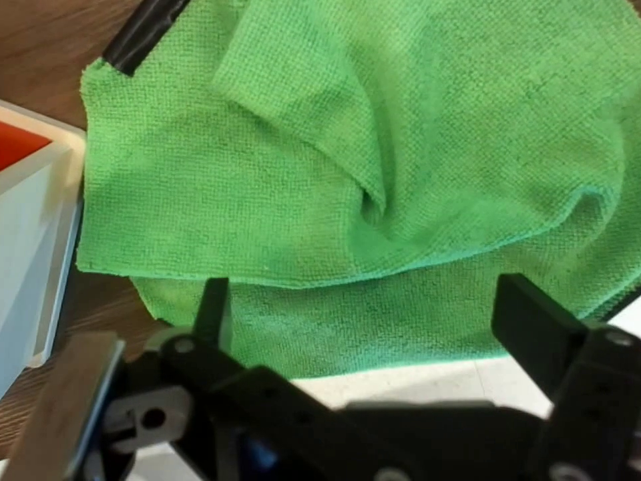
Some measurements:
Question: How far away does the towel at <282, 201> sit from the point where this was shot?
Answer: Close to 25.3 centimetres.

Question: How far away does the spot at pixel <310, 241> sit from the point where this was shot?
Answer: Close to 25.1 centimetres.

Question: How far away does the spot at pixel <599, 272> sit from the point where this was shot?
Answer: Close to 26.8 centimetres.

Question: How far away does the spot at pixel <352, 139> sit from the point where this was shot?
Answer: Close to 23.7 centimetres.

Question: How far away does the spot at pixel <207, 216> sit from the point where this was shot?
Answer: Close to 25.5 centimetres.

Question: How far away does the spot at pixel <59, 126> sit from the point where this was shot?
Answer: Close to 23.6 centimetres.

